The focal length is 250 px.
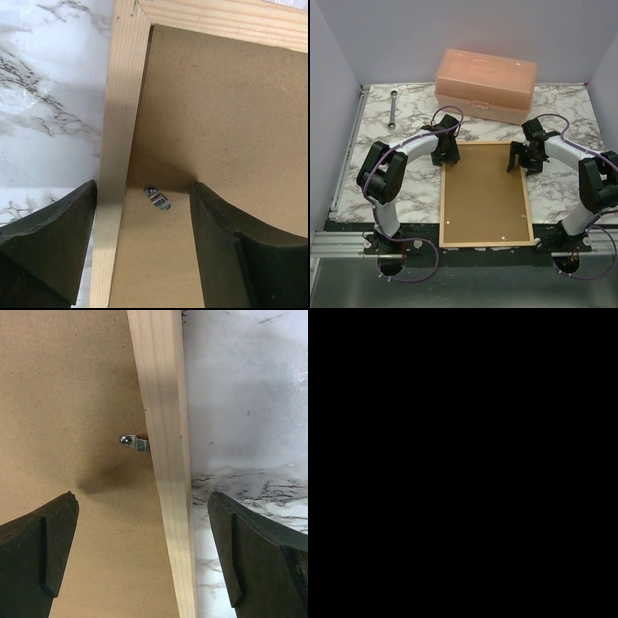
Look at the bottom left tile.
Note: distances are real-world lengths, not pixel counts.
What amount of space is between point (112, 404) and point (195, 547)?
12.4 cm

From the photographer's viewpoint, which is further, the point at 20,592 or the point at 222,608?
the point at 222,608

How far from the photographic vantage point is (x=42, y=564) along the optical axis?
0.103 metres

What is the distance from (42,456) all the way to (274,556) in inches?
5.45

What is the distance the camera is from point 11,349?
120 mm

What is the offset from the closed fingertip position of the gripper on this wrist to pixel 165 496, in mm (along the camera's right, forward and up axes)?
(13, -5, 2)

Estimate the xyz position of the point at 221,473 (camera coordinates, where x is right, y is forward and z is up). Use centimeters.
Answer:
(3.8, 14.2, -0.5)

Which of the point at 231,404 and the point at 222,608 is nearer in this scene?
the point at 231,404

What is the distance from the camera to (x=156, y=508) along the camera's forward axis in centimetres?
16.4

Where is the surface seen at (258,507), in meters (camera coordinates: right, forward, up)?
(0.063, 0.151, -0.026)

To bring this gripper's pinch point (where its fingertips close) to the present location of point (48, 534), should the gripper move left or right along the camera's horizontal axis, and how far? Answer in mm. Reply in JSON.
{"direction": "left", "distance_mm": 39}

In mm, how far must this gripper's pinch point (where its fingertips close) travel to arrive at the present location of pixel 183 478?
31

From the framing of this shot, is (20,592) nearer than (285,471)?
Yes

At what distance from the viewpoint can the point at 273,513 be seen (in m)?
0.152

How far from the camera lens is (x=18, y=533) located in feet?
0.282

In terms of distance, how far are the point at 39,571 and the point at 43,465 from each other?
0.255 ft

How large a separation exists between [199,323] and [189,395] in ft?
0.099

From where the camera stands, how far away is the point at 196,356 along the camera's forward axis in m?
0.106

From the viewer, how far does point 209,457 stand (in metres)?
0.137

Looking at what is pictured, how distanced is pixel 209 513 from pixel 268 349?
0.312 feet

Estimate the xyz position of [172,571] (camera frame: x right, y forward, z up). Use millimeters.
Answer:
(14, 189, -81)

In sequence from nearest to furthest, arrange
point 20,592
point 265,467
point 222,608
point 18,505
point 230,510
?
point 20,592, point 230,510, point 265,467, point 18,505, point 222,608

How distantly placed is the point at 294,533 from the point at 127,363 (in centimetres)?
9.5

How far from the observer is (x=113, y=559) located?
0.694ft

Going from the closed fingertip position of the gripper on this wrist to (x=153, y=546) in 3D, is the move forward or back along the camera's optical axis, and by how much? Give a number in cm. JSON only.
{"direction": "forward", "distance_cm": 4.2}

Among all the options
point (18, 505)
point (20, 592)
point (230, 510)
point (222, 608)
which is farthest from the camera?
point (222, 608)

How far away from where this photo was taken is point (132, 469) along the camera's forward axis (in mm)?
149
